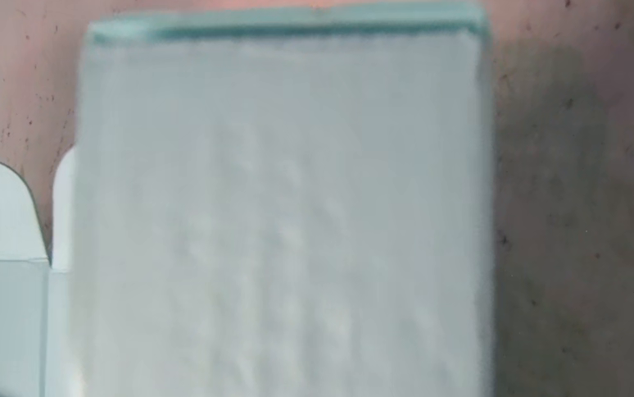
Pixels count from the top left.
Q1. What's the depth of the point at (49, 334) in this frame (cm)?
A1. 19.5

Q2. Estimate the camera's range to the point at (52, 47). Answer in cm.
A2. 41.4

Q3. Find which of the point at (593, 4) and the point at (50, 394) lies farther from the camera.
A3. point at (50, 394)

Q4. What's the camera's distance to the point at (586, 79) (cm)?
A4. 13.6

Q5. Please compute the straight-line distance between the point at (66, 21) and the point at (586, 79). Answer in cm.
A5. 35.3

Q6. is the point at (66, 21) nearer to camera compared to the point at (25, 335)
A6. Nope

